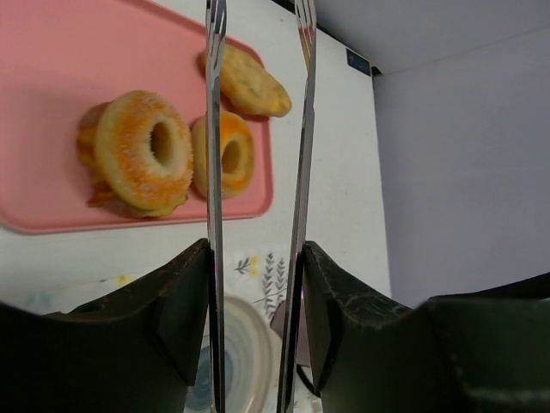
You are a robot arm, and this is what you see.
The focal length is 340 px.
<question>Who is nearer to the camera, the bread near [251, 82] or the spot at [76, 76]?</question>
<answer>the spot at [76, 76]</answer>
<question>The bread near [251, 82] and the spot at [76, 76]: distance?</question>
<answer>182mm</answer>
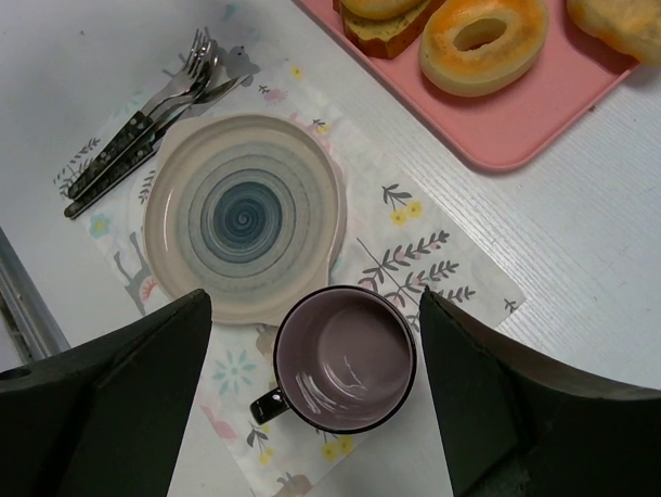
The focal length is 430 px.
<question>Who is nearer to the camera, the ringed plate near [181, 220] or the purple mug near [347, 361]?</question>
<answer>the purple mug</answer>
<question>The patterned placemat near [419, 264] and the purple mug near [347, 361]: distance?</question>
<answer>96mm</answer>
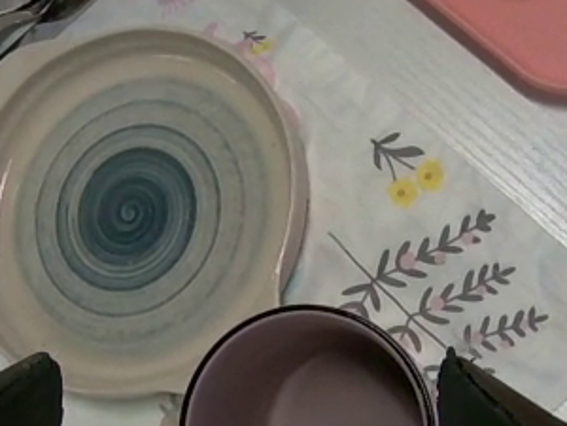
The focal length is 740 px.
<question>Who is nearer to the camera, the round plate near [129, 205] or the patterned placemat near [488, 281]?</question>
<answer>the patterned placemat</answer>
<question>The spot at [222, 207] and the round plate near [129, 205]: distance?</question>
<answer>51mm</answer>
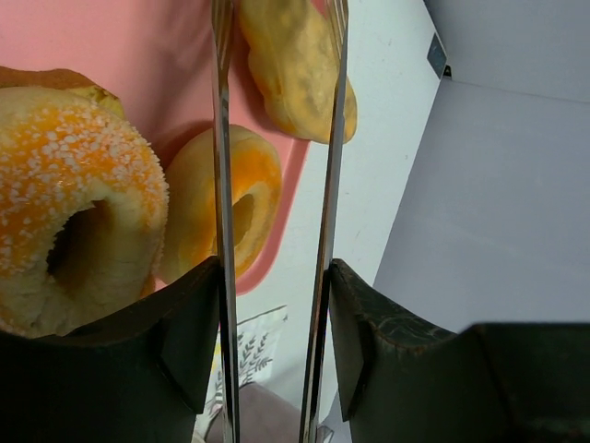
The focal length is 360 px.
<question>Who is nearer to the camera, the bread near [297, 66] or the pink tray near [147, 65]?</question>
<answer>the pink tray</answer>
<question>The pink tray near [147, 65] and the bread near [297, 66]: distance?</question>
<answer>79mm</answer>
